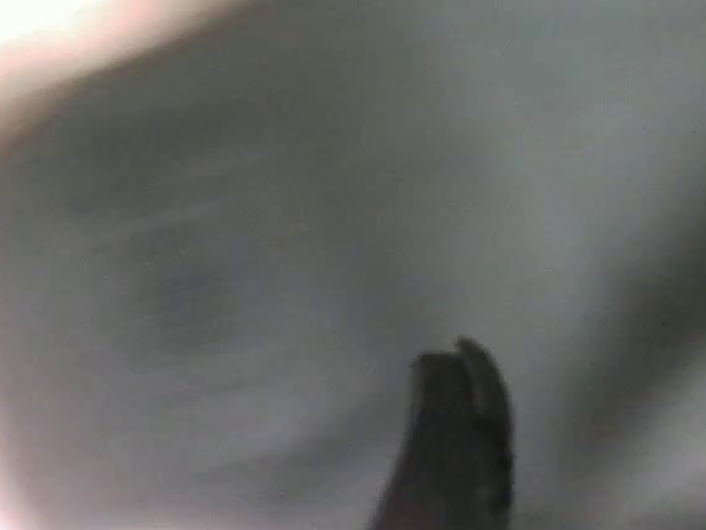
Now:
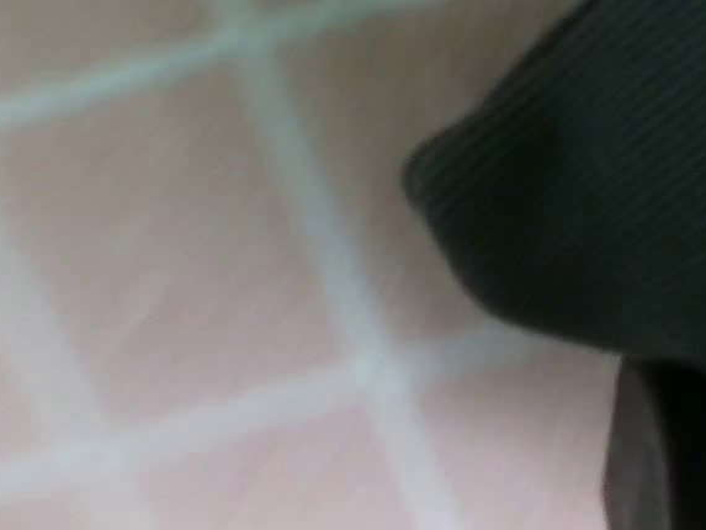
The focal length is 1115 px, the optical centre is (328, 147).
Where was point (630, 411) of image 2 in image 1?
on the gripper
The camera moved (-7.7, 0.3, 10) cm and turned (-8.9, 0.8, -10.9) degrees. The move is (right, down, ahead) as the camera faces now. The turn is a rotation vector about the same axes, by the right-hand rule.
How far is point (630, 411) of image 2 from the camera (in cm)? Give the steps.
Match in image 1: it moves with the camera, so can't triangulate
Depth by eye ~ 10.2 cm
